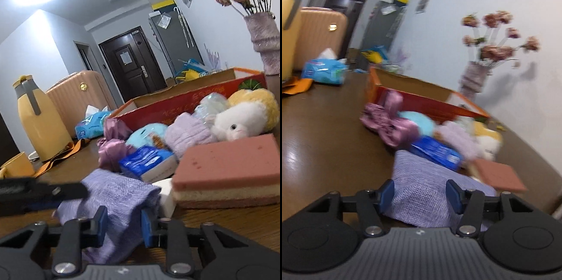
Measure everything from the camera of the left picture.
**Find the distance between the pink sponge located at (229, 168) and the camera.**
15 cm

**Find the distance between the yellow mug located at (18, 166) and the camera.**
48 cm

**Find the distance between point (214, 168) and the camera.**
15 cm

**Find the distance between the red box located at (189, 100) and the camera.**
33 cm

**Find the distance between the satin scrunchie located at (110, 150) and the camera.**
28 cm

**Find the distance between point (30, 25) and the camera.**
246 cm

